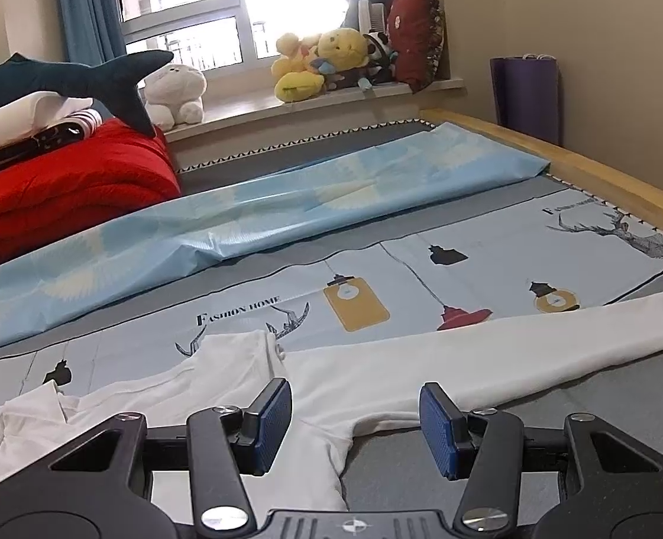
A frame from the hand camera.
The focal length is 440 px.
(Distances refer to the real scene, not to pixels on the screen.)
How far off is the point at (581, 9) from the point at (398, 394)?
125.8 centimeters.
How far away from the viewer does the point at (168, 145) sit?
129.4 centimeters.
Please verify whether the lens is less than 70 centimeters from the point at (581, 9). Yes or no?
No.
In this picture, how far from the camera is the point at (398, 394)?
42.6 centimeters.
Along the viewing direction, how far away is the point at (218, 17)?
190.9 centimeters.
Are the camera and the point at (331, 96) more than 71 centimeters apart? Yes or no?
Yes.
